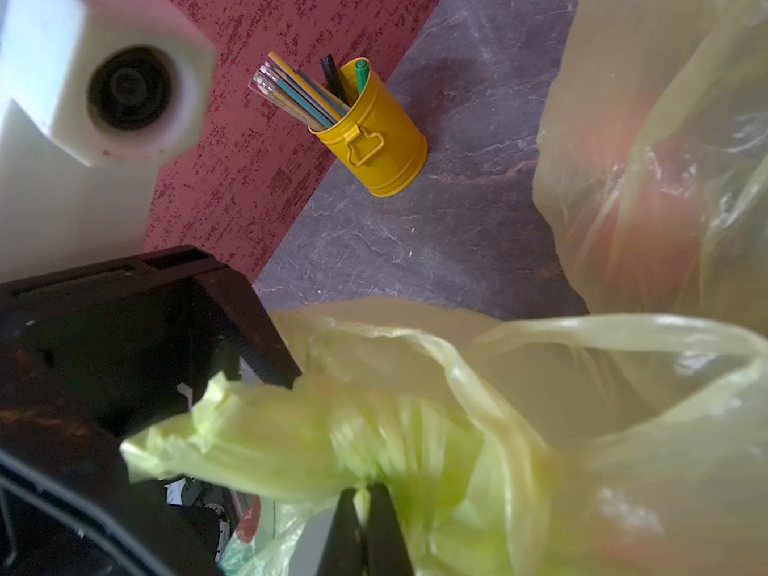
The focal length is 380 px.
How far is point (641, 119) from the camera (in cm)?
17.3
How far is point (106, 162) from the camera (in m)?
0.09
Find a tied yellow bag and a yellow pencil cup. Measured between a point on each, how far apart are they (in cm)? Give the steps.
Tied yellow bag: at (722, 170), depth ≈ 14.9 cm
Yellow pencil cup: at (374, 139), depth ≈ 41.0 cm
Gap in the image plane ≈ 16.5 cm
Depth gap = 41.0 - 14.9 = 26.1 cm
Straight-line distance = √(gap in the image plane² + depth gap²) = √(16.5² + 26.1²) = 30.9 cm
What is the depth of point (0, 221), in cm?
10.1
